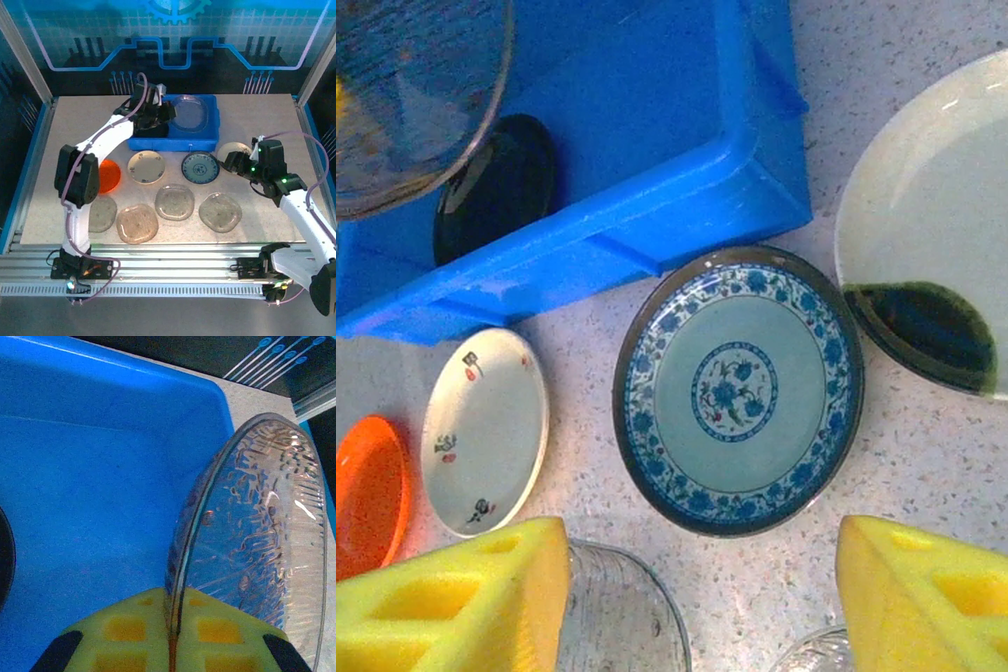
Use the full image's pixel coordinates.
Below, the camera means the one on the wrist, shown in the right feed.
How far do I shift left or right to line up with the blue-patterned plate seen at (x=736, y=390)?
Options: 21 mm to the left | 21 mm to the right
21 mm to the right
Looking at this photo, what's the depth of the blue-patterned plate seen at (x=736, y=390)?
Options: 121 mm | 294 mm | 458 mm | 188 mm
294 mm
